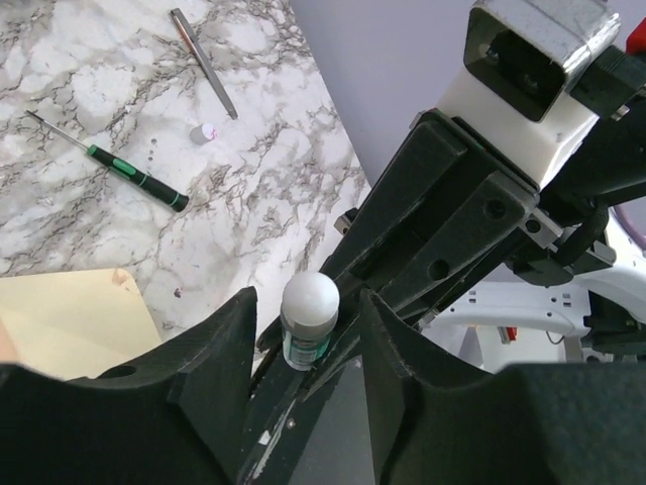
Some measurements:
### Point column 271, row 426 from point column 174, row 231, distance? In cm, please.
26.2 centimetres

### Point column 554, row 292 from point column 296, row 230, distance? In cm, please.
34.1 centimetres

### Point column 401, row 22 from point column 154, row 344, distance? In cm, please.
57.2 centimetres

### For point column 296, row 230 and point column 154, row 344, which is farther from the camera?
point column 296, row 230

